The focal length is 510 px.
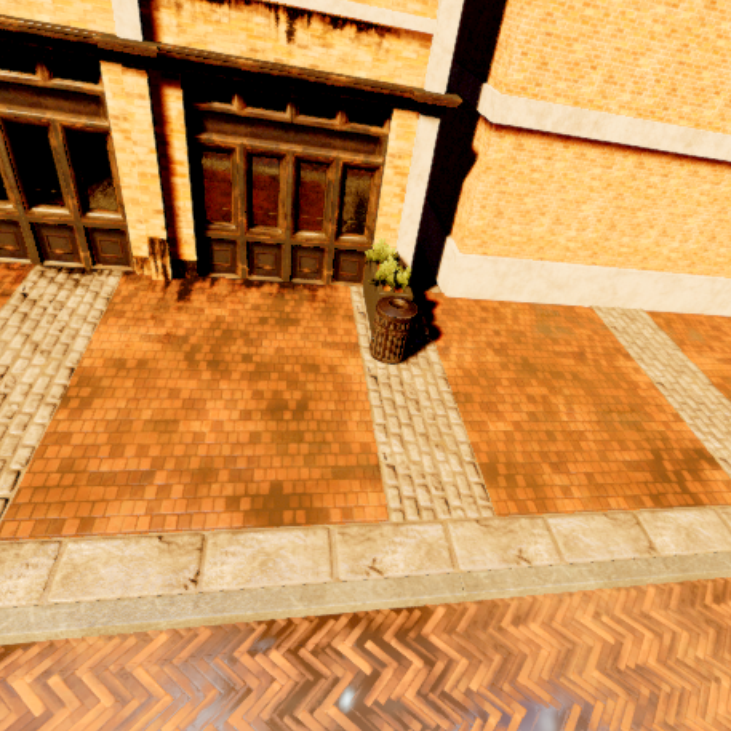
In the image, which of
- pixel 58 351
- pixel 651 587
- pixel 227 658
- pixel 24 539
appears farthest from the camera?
pixel 58 351

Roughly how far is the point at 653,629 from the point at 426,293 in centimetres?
656

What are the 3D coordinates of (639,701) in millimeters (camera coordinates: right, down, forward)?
(2563, 3146, 4487)

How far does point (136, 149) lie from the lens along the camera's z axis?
301 inches

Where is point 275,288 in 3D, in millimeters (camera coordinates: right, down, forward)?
(-1524, -1331, 9183)

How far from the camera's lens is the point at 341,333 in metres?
8.36

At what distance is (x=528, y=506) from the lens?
6000 mm

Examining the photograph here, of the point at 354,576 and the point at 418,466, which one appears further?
the point at 418,466

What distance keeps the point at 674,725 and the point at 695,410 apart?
508 cm

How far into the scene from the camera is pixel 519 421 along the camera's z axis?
7.20 m

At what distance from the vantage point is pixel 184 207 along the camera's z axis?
8.35m

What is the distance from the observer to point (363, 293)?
9.20 meters

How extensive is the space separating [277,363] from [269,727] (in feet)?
14.9

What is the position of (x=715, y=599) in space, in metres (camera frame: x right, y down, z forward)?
(3.99, 2.66, 5.39)

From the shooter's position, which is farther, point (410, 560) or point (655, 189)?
point (655, 189)

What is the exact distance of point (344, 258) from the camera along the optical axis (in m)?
9.35

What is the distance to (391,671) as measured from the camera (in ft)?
14.9

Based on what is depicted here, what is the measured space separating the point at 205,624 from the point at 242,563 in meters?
0.59

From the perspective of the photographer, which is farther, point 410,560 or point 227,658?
point 410,560

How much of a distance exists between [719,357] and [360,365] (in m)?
7.13

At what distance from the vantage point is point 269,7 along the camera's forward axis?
6848 millimetres

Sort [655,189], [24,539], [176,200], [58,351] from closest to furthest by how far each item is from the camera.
[24,539] < [58,351] < [176,200] < [655,189]

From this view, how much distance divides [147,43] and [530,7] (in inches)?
201
